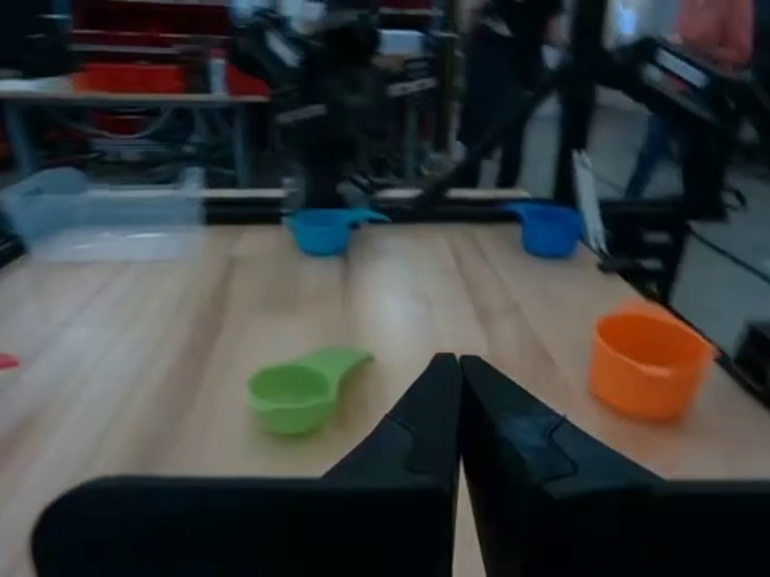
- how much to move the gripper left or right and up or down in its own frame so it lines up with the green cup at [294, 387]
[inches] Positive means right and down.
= -4.1, 5.5
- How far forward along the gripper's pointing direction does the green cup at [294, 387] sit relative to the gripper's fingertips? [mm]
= 238
